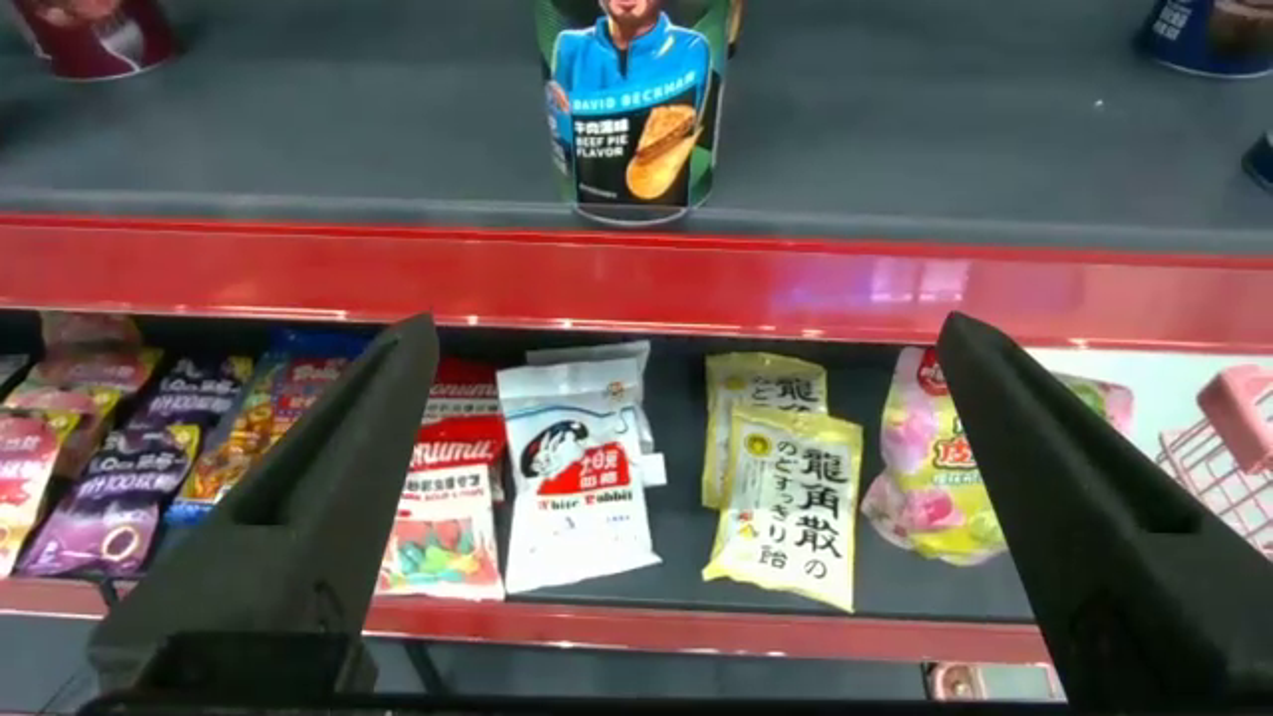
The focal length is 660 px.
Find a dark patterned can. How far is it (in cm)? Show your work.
Pixel: (629, 100)
Opposite edges: (547, 113), (721, 113)
Span in pixels = 721 - 547 = 174 px
Real span ≈ 6.1 cm
Distance = focal length · real span / span in pixels = 660 · 6.1 / 174 = 23.1 cm
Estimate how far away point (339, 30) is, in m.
0.400
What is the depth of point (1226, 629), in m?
0.066
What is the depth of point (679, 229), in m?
0.257
